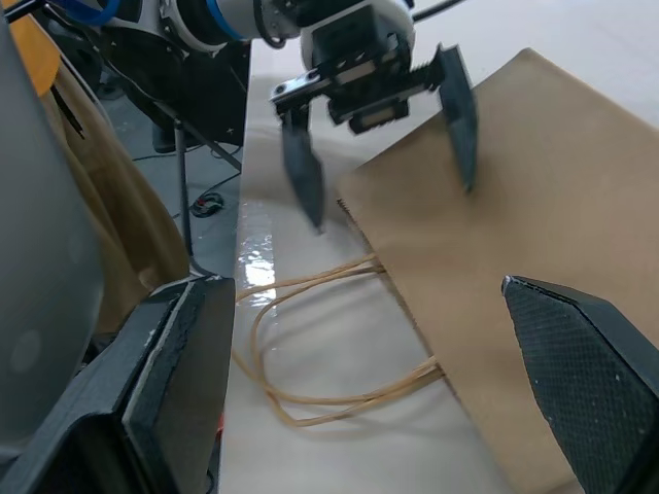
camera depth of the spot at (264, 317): 23.8 centimeters
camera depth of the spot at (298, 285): 24.9 centimeters
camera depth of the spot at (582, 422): 7.2 centimeters
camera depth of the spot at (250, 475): 18.3 centimeters
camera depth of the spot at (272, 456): 18.7 centimeters
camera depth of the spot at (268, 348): 22.5 centimeters
